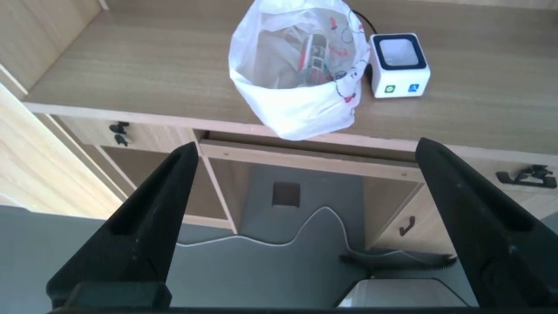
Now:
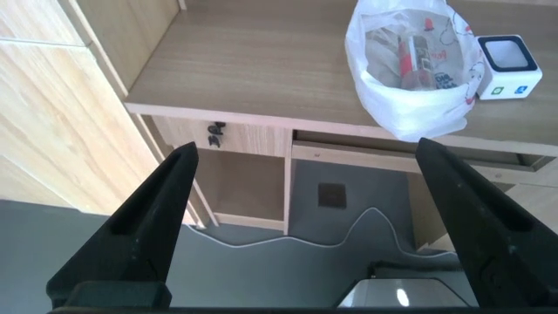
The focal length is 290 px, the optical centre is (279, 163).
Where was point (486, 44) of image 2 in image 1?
[381, 42]
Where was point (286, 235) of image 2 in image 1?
[236, 233]
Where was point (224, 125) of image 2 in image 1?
[127, 124]
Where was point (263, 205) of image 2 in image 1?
[210, 204]
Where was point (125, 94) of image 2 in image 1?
[25, 94]
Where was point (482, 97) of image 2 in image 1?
[377, 95]
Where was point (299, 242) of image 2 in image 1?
[249, 241]
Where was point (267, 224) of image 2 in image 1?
[215, 223]
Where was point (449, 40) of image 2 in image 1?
[348, 38]
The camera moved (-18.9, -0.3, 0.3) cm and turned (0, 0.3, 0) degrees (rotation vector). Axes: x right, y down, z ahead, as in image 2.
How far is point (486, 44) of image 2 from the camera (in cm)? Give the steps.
Match in image 1: (381, 42)
Lens distortion: small
Corrected for the turn = (381, 42) rotated by (0, -0.3, 0) degrees = (379, 42)
Shift in x = 379 − 486 = -107 px
Pixels from centre = 379 − 279 = 100 px
Depth = (focal length × move right − pixels from centre × move ahead) ÷ shift = (290 × (-18.9) − 100 × 0.3) ÷ (-107) = (-5481 − 30) ÷ (-107) = -5511 ÷ (-107) = 51.5 cm
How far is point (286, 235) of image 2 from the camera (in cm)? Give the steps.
Match in image 1: (236, 233)
Lens distortion: small
Corrected for the turn = (236, 233) rotated by (0, -0.3, 0) degrees = (234, 233)
Shift in x = 234 − 286 = -52 px
Pixels from centre = 234 − 279 = -45 px
Depth = (focal length × move right − pixels from centre × move ahead) ÷ shift = (290 × (-18.9) − (-45) × 0.3) ÷ (-52) = (-5481 − (-13.5)) ÷ (-52) = -5467.5 ÷ (-52) = 105.1 cm
